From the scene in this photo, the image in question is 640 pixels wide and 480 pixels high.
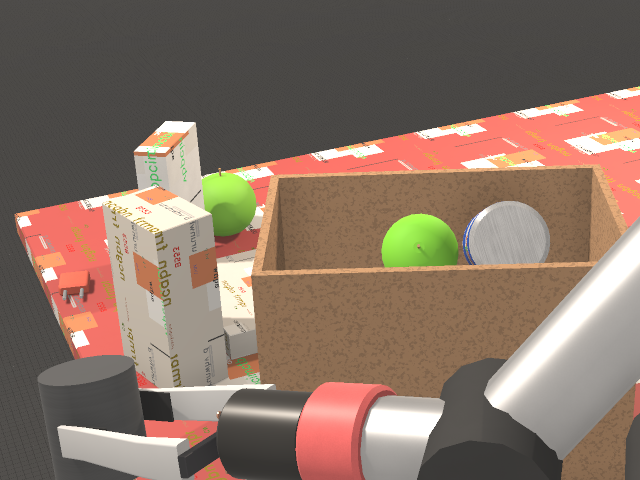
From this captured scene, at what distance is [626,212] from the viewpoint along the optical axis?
1497mm

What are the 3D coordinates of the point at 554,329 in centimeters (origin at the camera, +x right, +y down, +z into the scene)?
(12.7, 4.9, 64.6)

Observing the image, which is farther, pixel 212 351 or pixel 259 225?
pixel 259 225

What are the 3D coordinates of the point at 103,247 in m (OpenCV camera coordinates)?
(-0.271, 0.009, 1.486)

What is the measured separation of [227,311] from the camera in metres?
1.261

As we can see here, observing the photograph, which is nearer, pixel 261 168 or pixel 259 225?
pixel 259 225

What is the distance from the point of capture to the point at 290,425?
714mm

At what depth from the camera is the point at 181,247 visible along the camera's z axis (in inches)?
43.64

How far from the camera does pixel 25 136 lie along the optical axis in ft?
12.024

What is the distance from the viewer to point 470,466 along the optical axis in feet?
2.071

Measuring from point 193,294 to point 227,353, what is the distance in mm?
122

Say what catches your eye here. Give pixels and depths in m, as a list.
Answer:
- box (167,288): 1.113 m
- charger (74,283): 1.372 m

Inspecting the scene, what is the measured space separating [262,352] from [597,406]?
0.365 m

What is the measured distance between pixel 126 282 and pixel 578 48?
10.759 ft

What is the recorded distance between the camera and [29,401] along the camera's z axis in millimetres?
2318

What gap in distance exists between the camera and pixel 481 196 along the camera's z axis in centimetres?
109.0

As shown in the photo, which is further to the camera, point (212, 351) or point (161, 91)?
point (161, 91)

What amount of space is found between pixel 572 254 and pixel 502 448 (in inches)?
20.46
